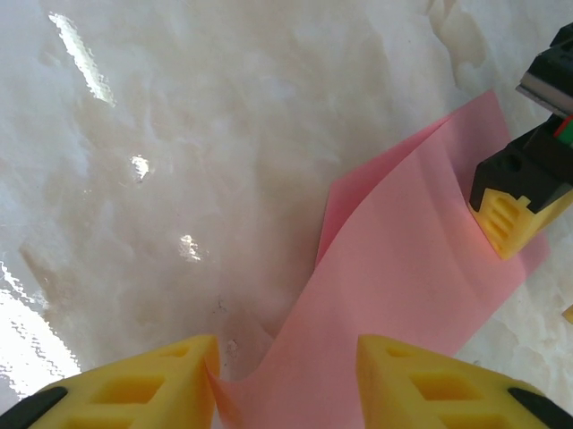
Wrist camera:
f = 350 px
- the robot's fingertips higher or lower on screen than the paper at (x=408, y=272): Lower.
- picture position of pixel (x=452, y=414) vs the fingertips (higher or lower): Lower.
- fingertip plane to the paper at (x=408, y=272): 5.8 cm.
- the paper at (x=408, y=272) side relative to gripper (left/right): Right.
